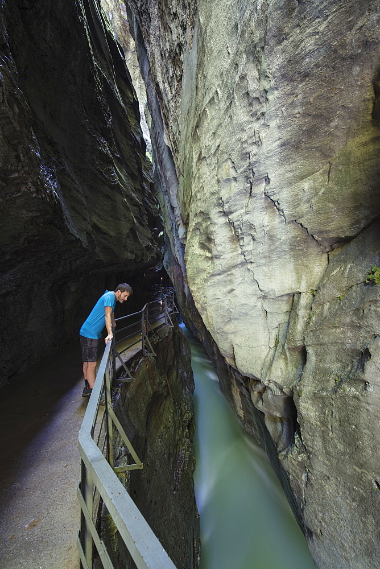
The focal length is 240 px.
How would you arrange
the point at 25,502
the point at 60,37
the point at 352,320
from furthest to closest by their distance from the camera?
the point at 60,37 > the point at 352,320 > the point at 25,502

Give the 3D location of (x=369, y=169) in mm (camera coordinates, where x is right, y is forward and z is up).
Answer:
(1929, 2604, 1232)

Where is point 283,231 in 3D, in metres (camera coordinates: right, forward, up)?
(1.26, 3.29, 0.72)

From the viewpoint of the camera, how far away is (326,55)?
8.52 feet

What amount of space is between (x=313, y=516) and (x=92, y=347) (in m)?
3.51

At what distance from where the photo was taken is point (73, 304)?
7617 millimetres

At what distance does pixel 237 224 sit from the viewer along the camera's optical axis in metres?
3.68

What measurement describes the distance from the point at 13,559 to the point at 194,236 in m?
4.19

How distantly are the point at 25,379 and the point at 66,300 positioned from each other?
2.94 meters

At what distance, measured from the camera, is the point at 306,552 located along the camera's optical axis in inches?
182

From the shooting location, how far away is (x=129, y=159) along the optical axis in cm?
1177

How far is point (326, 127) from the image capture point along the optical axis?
108 inches

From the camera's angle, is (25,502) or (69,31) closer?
(25,502)

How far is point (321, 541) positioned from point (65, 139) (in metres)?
9.31

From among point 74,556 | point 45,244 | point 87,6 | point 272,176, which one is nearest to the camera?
point 74,556

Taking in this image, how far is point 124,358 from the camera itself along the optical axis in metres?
4.95

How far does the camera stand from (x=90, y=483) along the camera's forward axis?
1267 millimetres

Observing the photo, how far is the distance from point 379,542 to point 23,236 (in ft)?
20.4

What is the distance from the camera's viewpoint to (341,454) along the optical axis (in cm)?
265

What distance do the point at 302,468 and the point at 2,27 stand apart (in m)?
7.49

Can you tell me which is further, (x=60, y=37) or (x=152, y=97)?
(x=152, y=97)

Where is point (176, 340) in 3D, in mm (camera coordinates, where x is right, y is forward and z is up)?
(-487, 8820, -2040)

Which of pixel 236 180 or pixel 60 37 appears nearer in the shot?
pixel 236 180
